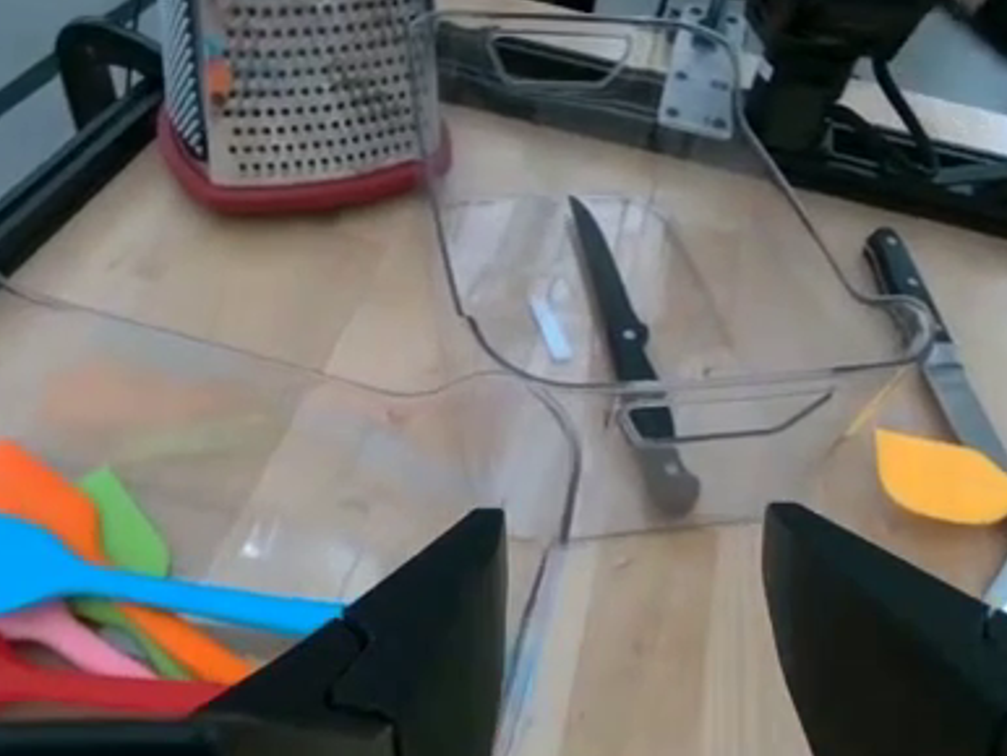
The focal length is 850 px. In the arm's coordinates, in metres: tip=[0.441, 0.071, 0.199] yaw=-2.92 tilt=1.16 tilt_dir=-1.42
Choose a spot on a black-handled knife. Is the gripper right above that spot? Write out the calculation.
Black-handled knife: at (614, 329)
Where the gripper would land: below the picture
Error right in the picture: about 0.049 m
Error up in the picture: about 0.258 m
Picture right, in the arm's axes = (cos(yaw), sin(yaw)) = (cos(-2.92), sin(-2.92)) = (-0.976, -0.220)
Picture up, in the arm's axes = (-sin(yaw), cos(yaw)) = (0.220, -0.976)
Move = error right * picture right + error up * picture up = 0.049 * (-0.976, -0.220) + 0.258 * (0.220, -0.976) = (0.009, -0.263) m
New position = tip + move = (0.441, 0.071) + (0.009, -0.263) = (0.450, -0.192) m
Length of the move = sqrt(0.009^2 + (-0.263)^2) = 0.263 m
Lined up (within 0.02 m)? 0.263 >= 0.02, so no
